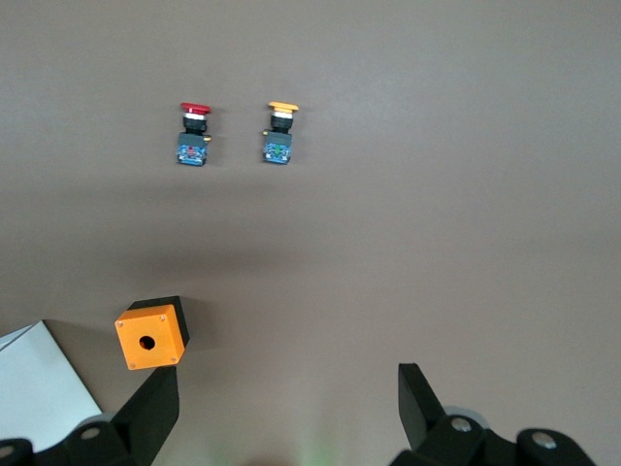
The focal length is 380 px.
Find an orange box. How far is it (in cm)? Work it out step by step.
Pixel: (151, 330)
Edges: (119, 338), (186, 328)
Span in pixels = √((186 - 119)² + (338 - 328)²) = 68 px
Actual span ≈ 9.0 cm
Distance = focal length × actual span / span in pixels = 380 × 9.0 / 68 = 50.3 cm
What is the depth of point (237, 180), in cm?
52.5
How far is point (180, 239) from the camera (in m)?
0.543
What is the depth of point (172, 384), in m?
0.150
